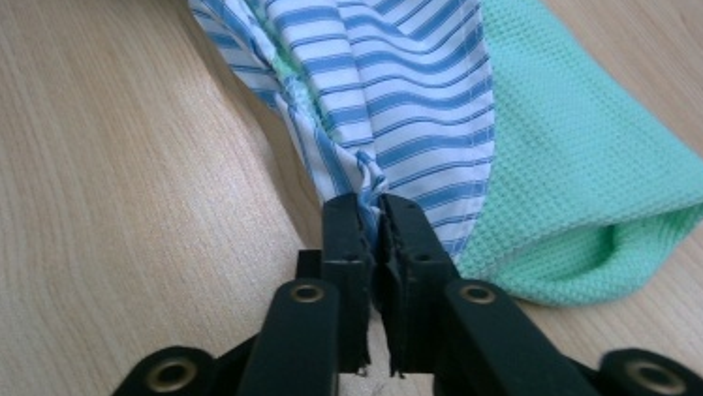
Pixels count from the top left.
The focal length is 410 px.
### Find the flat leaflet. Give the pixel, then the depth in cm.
Not visible

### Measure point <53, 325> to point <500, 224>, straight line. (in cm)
~11.7 centimeters

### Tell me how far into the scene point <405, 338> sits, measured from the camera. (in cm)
~7.6 centimeters

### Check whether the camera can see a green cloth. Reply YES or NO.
YES

